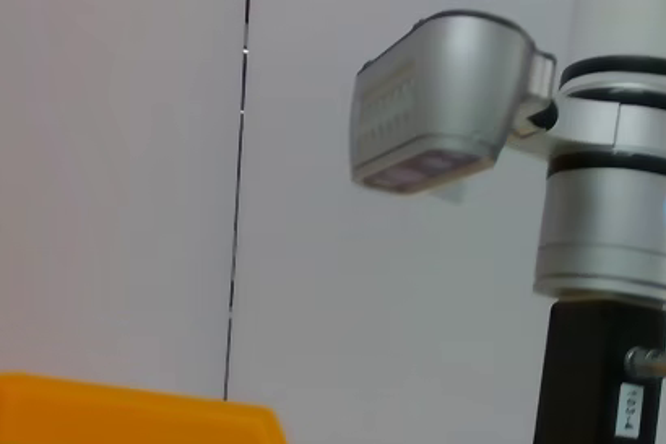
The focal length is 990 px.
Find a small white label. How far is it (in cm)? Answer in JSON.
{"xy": [631, 394], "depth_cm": 36.0}
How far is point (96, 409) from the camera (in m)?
0.567
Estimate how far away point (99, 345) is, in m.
0.733
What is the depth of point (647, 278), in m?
0.356
